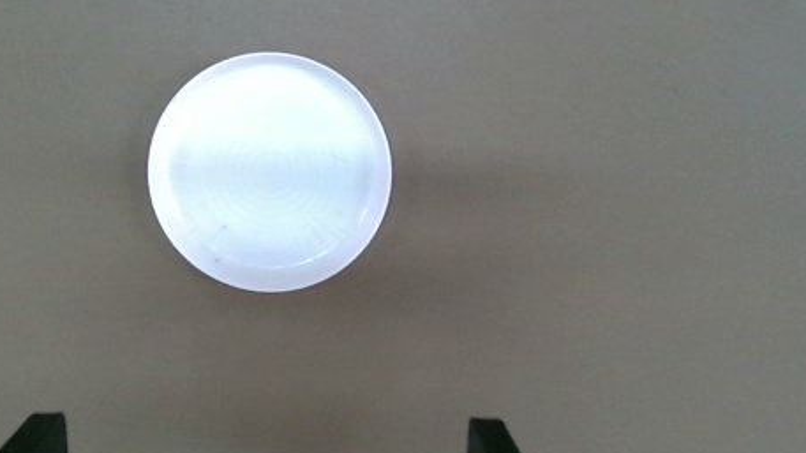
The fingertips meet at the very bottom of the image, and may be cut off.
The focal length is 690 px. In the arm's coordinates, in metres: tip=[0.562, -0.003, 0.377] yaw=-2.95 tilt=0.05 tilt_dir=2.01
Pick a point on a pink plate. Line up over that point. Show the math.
Pink plate: pixel (268, 170)
Going straight down, the gripper lands at: (294, 185)
Gap right in the picture ~ -0.019 m
Gap up in the picture ~ 0.013 m
Picture right, in the arm's axes = (cos(yaw), sin(yaw)) = (cos(-2.95), sin(-2.95)) = (-0.982, -0.190)
Picture up, in the arm's axes = (-sin(yaw), cos(yaw)) = (0.190, -0.982)
Move = gap right * picture right + gap up * picture up = -0.019 * (-0.982, -0.190) + 0.013 * (0.190, -0.982) = (0.021, -0.009) m
New position = tip + move = (0.562, -0.003) + (0.021, -0.009) = (0.583, -0.012) m
Distance to move = sqrt(0.021**2 + (-0.009)**2) = 0.023 m
Already lined up (within 0.02 m)? 0.023 >= 0.02, so no
